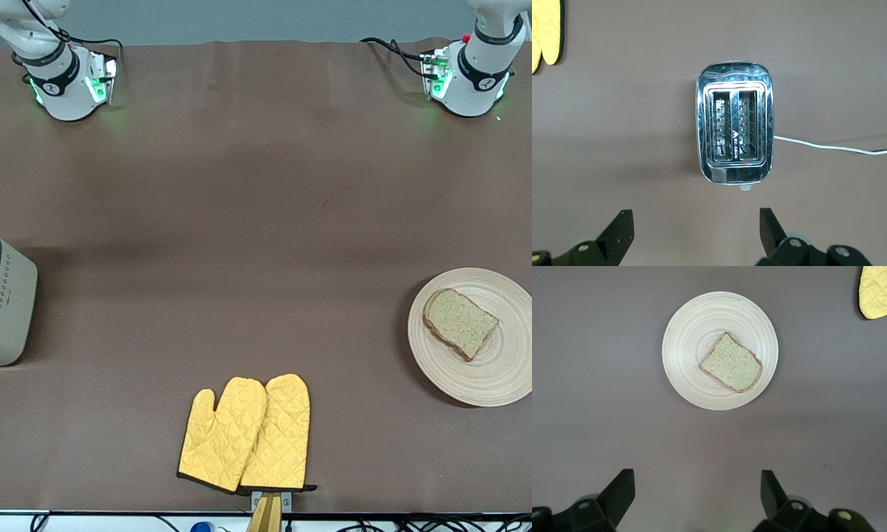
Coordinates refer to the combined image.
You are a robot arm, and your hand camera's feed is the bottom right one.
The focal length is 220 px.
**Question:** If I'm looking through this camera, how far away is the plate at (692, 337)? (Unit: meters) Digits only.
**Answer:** 0.576

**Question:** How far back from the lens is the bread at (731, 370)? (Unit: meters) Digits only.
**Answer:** 0.568

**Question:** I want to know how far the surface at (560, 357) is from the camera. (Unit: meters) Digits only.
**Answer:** 0.612

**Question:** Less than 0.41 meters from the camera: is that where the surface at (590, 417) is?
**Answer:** no

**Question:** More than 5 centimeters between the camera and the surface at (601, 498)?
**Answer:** yes

